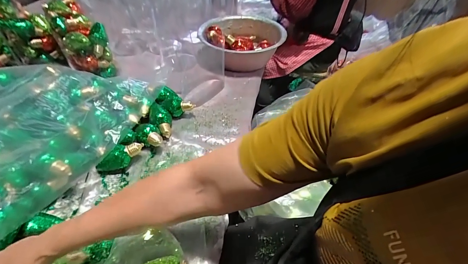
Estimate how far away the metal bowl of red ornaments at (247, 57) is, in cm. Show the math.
Edges: (197, 36), (286, 36)
Actual size ≈ 30.9 cm
Apparent size = 286 − 197 = 89 px
Focal length ≈ 240 px
Distance from the camera = focal length × actual size ÷ apparent size = 240 × 30.9 ÷ 89 = 83.3 cm
